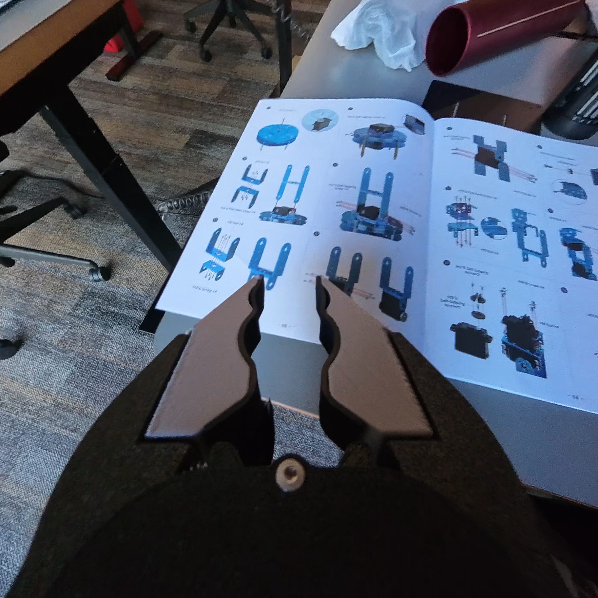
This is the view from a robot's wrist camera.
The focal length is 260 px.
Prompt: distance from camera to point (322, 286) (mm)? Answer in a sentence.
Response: Its depth is about 127 mm.

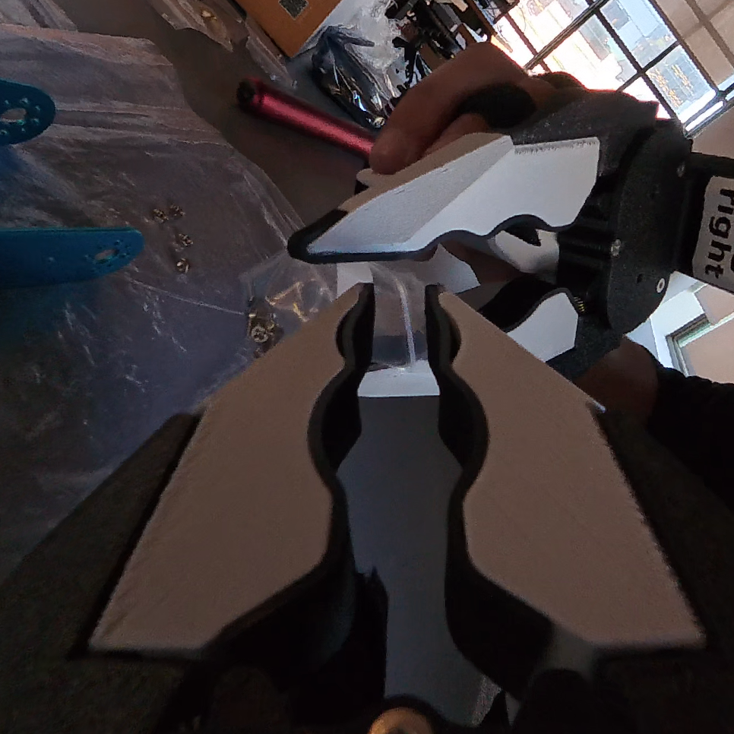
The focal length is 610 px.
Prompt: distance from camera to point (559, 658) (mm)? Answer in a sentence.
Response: Its depth is about 65 mm.

